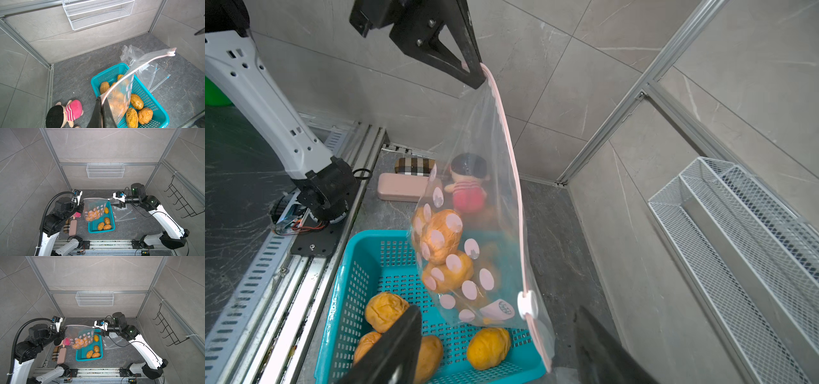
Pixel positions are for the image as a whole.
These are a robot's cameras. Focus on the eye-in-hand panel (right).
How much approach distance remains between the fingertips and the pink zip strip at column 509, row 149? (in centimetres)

8.8 centimetres along the approach axis.

